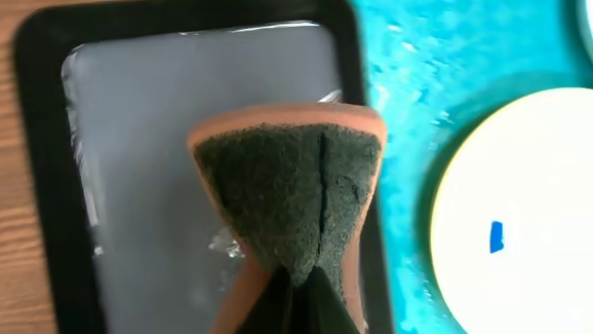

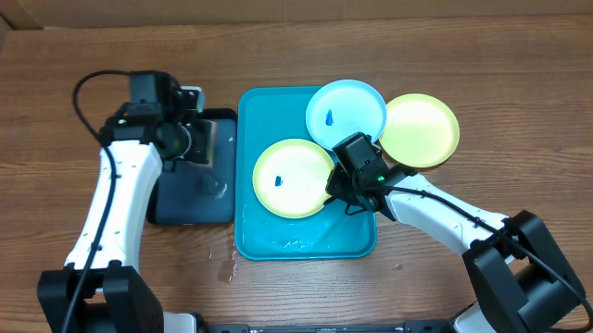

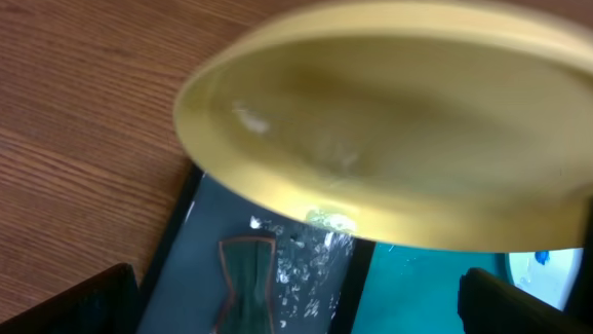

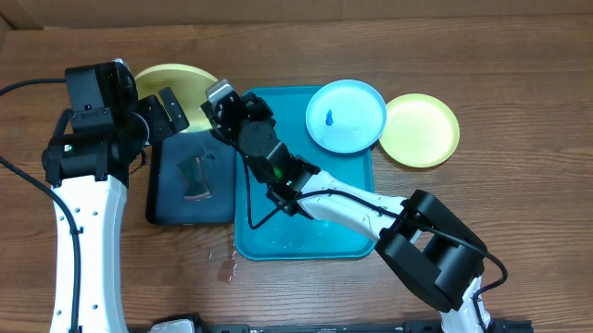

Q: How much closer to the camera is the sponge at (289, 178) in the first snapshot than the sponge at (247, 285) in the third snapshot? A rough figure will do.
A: 230mm
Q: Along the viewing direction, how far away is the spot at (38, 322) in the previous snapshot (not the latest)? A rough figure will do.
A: 62mm
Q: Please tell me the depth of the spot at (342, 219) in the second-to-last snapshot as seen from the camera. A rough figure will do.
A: 213mm
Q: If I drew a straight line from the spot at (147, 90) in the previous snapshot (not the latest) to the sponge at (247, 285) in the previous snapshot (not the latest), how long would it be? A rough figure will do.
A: 222mm
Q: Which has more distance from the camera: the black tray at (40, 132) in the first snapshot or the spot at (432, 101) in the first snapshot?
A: the spot at (432, 101) in the first snapshot
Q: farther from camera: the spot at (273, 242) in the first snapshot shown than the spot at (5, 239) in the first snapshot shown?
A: no
